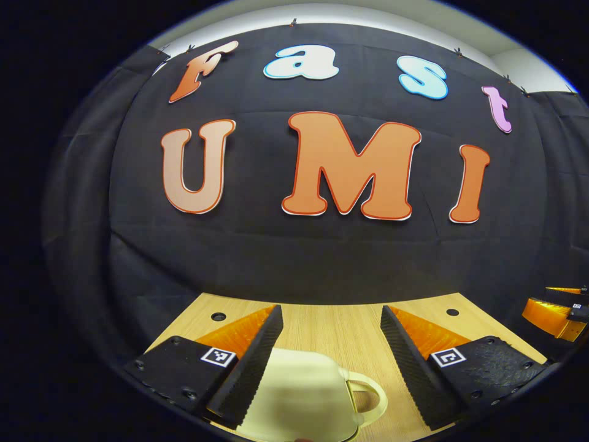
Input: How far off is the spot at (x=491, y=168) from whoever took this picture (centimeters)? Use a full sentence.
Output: The depth at the spot at (x=491, y=168) is 41.0 centimetres.
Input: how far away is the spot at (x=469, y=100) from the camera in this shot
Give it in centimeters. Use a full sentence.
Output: Seen from the camera, the spot at (x=469, y=100) lies at a depth of 37.3 centimetres.
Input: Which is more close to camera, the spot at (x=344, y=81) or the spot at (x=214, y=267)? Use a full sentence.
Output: Between the spot at (x=344, y=81) and the spot at (x=214, y=267), the lens is nearest to the spot at (x=344, y=81).
